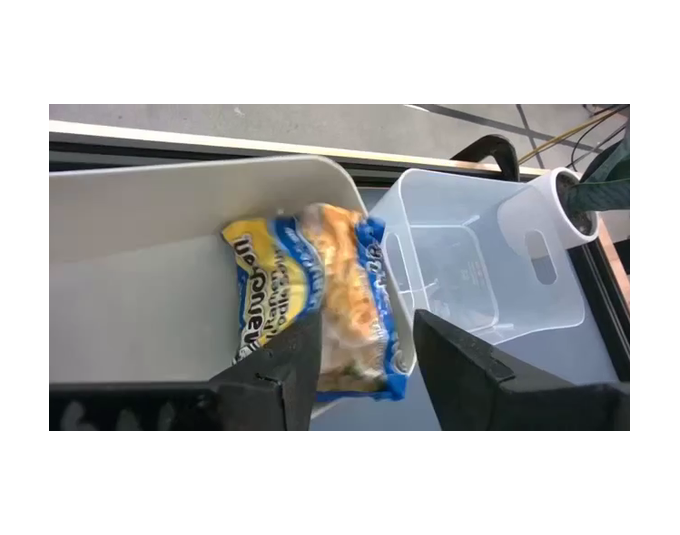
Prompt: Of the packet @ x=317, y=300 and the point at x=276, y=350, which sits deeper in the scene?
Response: The packet @ x=317, y=300.

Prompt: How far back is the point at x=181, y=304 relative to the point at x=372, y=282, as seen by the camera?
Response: 26 mm.

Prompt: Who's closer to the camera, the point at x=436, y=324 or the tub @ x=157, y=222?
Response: The point at x=436, y=324.

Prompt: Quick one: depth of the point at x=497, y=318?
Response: 328 mm.

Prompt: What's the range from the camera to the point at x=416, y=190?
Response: 237 mm.

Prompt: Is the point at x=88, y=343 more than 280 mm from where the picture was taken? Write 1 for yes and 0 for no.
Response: 0

